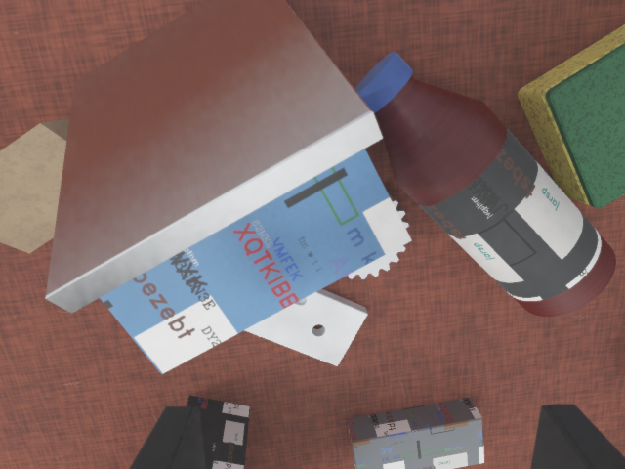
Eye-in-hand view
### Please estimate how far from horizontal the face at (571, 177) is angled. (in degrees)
About 89 degrees

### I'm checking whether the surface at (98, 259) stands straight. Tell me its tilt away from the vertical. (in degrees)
About 30 degrees

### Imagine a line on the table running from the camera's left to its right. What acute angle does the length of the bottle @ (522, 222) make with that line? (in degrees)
About 43 degrees

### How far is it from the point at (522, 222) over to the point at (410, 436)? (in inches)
About 6.7 inches

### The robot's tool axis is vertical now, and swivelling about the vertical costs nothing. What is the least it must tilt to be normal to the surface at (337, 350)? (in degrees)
About 0 degrees

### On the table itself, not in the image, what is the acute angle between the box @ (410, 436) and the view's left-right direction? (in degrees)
About 9 degrees

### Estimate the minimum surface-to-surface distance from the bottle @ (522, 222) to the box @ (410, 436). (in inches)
About 3.4 inches

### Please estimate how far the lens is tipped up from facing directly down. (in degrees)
About 19 degrees

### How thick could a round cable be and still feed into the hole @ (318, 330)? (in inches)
About 0.3 inches

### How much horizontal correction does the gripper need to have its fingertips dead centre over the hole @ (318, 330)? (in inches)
About 3.3 inches

